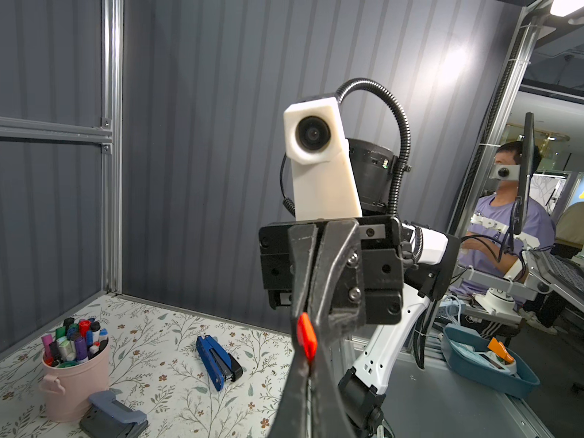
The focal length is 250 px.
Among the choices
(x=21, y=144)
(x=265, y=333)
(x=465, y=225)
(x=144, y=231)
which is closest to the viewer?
(x=21, y=144)

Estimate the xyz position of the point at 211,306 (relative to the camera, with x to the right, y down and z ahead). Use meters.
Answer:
(-0.269, 0.276, 0.845)

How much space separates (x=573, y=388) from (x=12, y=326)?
10.497 ft

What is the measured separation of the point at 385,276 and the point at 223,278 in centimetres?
72.1

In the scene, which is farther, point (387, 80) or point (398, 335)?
point (387, 80)

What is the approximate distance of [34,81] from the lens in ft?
1.780

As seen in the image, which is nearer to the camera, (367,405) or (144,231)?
(367,405)

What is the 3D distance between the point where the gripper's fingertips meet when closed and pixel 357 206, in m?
0.105

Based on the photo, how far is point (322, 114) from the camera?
0.482 feet

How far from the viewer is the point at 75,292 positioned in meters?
0.742

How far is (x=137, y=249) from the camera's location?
827 mm

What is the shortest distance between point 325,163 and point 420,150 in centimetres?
61.3

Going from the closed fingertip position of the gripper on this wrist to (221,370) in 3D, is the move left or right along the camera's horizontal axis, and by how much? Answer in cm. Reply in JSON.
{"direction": "left", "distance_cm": 17.0}

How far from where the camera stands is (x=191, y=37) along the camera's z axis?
660 mm

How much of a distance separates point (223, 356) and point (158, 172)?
52.3cm

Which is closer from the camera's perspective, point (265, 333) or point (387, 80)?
point (387, 80)

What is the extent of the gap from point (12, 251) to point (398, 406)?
94.8 centimetres

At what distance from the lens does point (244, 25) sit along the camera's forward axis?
2.090 feet

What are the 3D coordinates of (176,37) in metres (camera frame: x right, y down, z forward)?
(-0.303, -0.451, 0.665)

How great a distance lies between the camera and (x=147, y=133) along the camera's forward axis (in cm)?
73.4

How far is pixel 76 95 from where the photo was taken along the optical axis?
24.91 inches

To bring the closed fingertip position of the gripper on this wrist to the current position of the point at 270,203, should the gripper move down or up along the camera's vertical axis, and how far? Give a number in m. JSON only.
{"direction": "up", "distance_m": 0.093}

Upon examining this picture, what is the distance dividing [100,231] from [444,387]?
1107 millimetres

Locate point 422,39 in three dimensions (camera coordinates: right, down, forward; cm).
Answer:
(32.7, -41.9, 59.5)

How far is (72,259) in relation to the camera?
714 millimetres

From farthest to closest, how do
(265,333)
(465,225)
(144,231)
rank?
(144,231)
(265,333)
(465,225)

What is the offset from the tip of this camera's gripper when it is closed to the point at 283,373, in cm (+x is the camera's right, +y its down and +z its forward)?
(-2.6, 32.2, 54.1)
